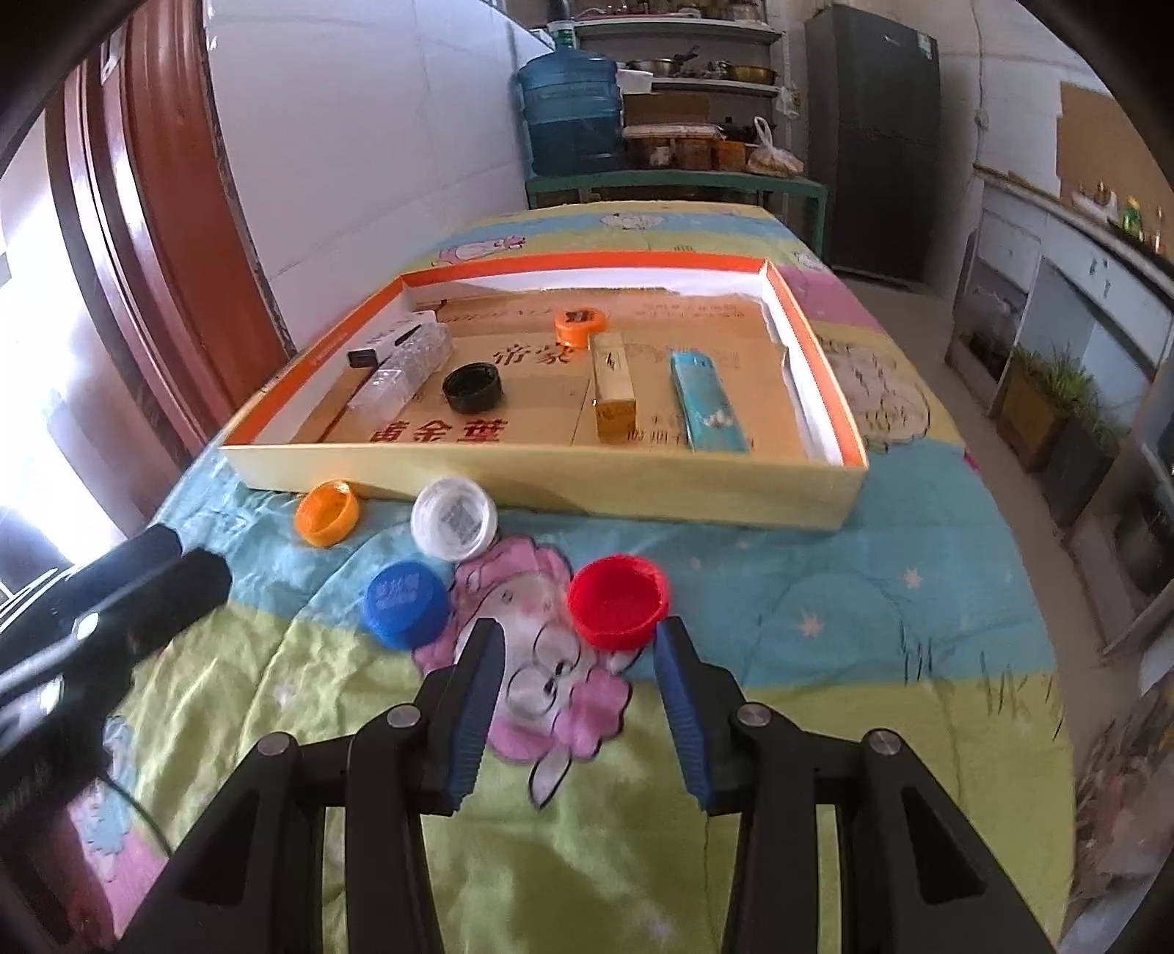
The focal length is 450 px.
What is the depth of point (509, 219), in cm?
60.3
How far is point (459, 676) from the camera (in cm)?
9.1
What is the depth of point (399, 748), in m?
0.067
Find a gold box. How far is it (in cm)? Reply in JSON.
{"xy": [613, 397], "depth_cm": 18.6}
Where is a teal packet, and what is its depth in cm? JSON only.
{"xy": [709, 403], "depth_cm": 18.6}
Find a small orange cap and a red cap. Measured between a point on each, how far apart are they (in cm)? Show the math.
Small orange cap: at (582, 326), depth ≈ 23.8 cm
Red cap: at (618, 600), depth ≈ 14.0 cm
Offset in the image plane ≈ 13.3 cm
Depth offset = 23.8 − 14.0 = 9.8 cm
Straight-line distance = √(offset in the image plane² + depth offset²) = √(13.3² + 9.8²) = 16.5 cm
